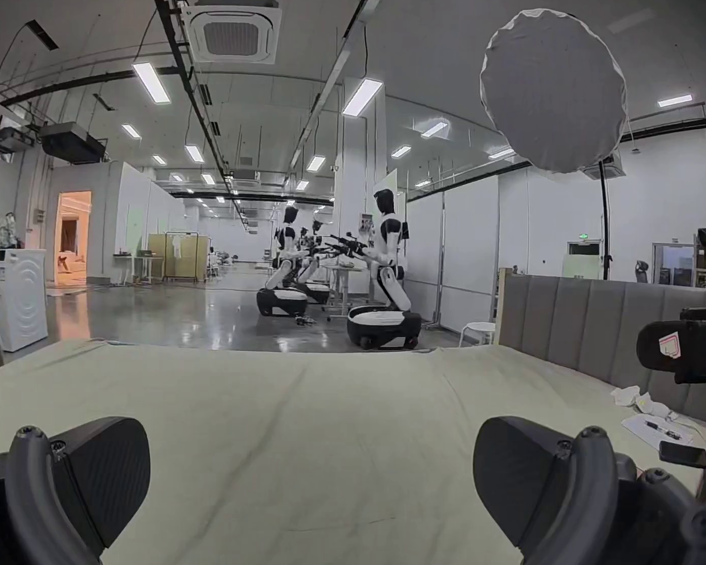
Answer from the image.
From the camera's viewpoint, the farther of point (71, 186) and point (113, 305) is point (71, 186).
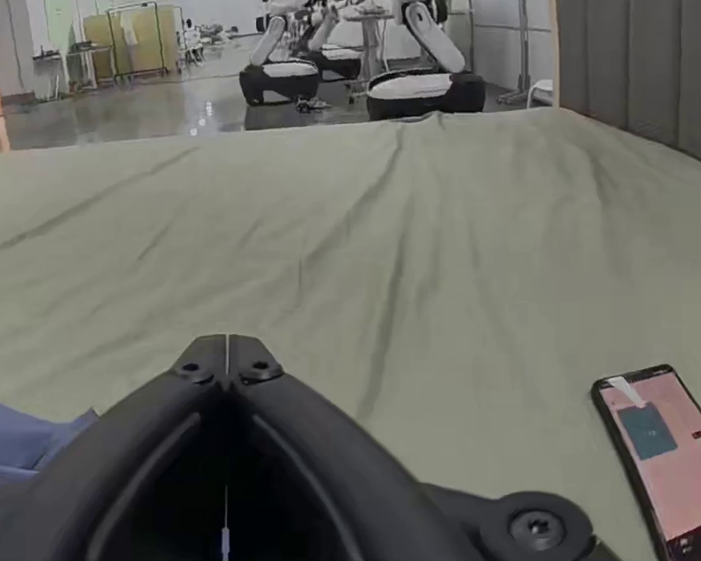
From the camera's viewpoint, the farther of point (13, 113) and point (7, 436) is point (13, 113).
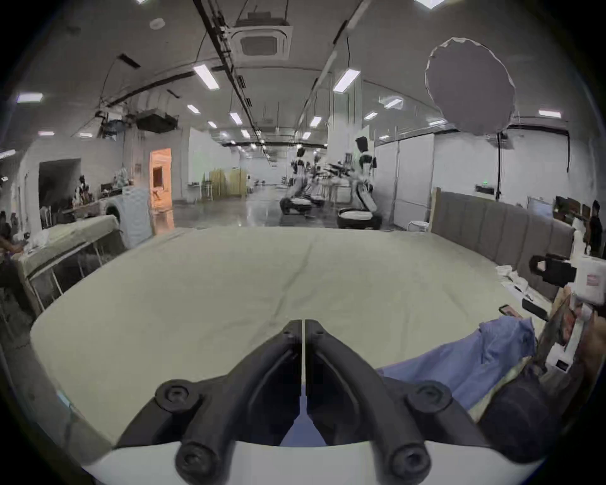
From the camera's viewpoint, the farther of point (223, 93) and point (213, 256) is point (223, 93).
